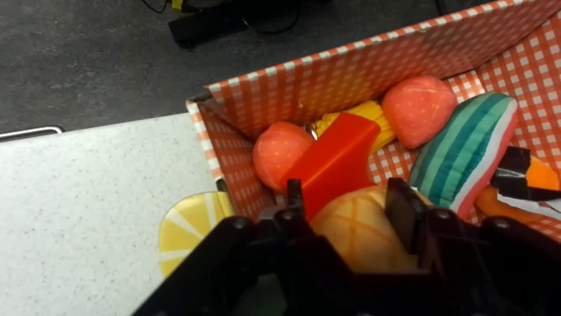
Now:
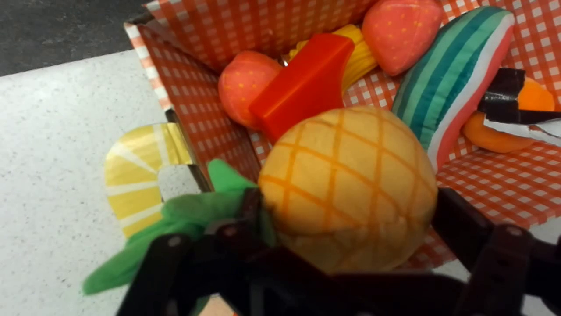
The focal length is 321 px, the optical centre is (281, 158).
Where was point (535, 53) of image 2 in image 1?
[538, 134]
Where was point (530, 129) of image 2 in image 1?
[540, 205]
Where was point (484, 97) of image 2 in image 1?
[496, 173]
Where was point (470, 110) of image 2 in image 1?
[483, 185]
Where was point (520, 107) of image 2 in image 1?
[528, 184]
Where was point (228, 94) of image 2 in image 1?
[263, 160]
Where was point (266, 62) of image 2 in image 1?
[299, 133]
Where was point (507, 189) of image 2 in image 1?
hidden
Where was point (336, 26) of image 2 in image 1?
[359, 101]
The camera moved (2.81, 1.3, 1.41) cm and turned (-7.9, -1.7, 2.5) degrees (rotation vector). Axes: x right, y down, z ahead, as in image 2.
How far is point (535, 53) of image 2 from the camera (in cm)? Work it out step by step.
Same point in image 1: (538, 134)
Lens distortion: small
Without the rotation = (538, 134) rotated by (7.9, 1.7, -2.5) degrees = (558, 75)
Parallax in x = 558 - 535 = 23 px
Pixels from centre = 558 - 281 = 277 px
Depth = (focal length * move right - pixels from centre * move ahead) / parallax = (321 * 2.81 - 277 * 1.41) / 23 = (902.01 - 390.57) / 23 = 511.44 / 23 = 22.2 cm
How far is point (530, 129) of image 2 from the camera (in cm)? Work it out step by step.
Same point in image 1: (540, 205)
Lens distortion: small
Without the rotation = (540, 205) rotated by (7.9, 1.7, -2.5) degrees = (555, 149)
Parallax in x = 555 - 530 = 25 px
Pixels from centre = 555 - 281 = 274 px
Depth = (focal length * move right - pixels from centre * move ahead) / parallax = (321 * 2.81 - 274 * 1.41) / 25 = (902.01 - 386.34) / 25 = 515.67 / 25 = 20.6 cm
